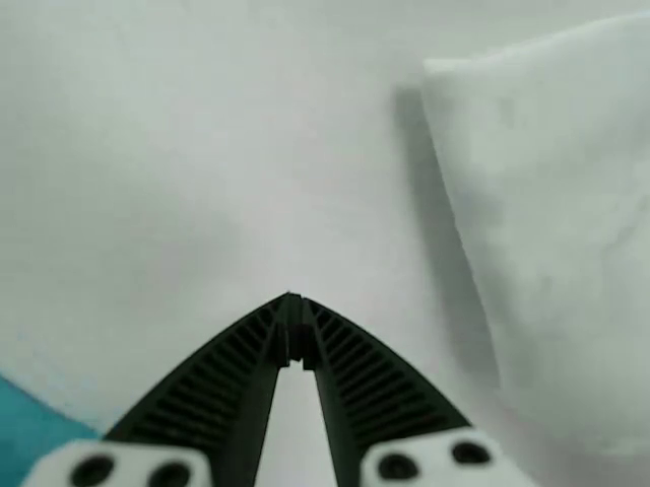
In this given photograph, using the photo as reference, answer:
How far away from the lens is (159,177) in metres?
0.145

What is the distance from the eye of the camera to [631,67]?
5.18 inches

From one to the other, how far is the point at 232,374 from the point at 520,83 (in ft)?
0.368

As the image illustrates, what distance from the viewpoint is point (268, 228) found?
0.491 feet

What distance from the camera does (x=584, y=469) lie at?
179mm

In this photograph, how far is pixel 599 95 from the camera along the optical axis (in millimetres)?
134

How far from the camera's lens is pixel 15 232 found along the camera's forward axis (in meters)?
0.151

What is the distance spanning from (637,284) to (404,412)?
0.363 ft

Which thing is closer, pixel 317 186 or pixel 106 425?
pixel 317 186

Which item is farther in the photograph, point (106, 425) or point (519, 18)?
point (106, 425)

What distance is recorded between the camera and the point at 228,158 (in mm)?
143

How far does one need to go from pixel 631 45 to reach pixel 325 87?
0.288ft

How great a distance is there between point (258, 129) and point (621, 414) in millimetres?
165

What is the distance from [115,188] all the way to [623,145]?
0.157 metres

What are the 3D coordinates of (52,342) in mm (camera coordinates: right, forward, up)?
(-97, 165, -36)

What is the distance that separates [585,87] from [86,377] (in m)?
0.192

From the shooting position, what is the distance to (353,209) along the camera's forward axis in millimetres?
147

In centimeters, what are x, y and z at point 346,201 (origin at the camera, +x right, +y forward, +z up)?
(0.7, 14.6, 1.3)

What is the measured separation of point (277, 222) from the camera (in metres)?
0.149

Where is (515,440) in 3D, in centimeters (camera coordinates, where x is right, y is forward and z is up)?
(7.3, 17.5, -7.5)

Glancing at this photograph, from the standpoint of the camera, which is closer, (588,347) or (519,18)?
(519,18)
